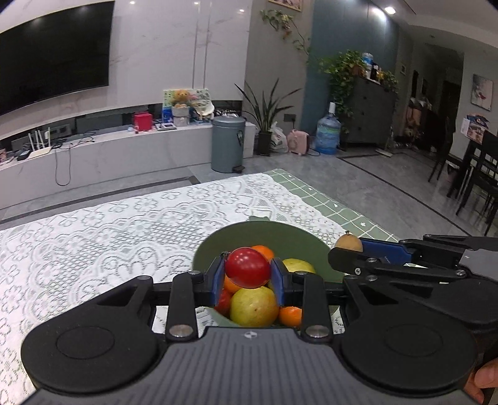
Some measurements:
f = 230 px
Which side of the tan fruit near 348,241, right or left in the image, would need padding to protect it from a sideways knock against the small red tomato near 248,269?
left
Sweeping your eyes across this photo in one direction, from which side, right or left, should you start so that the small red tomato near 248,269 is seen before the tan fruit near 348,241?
left
